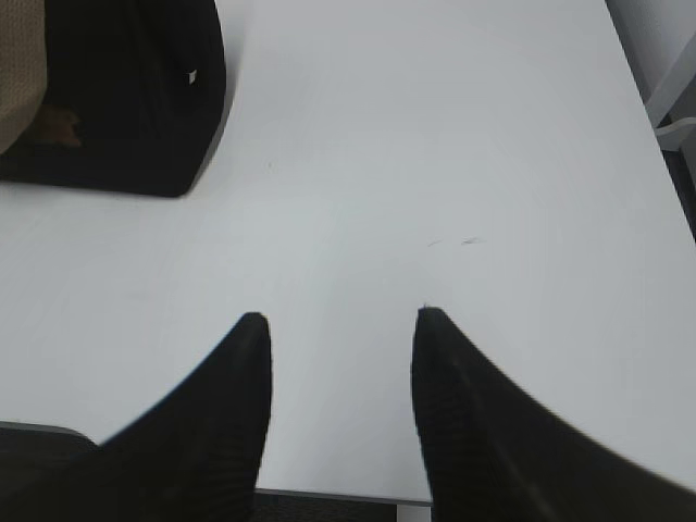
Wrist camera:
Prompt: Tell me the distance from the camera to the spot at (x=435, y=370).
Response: 10.0 cm.

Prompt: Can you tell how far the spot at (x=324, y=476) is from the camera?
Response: 30.2 cm from the camera.

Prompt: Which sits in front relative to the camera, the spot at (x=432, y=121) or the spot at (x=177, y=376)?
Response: The spot at (x=177, y=376), by the look of it.

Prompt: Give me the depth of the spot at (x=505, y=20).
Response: About 54.4 cm.

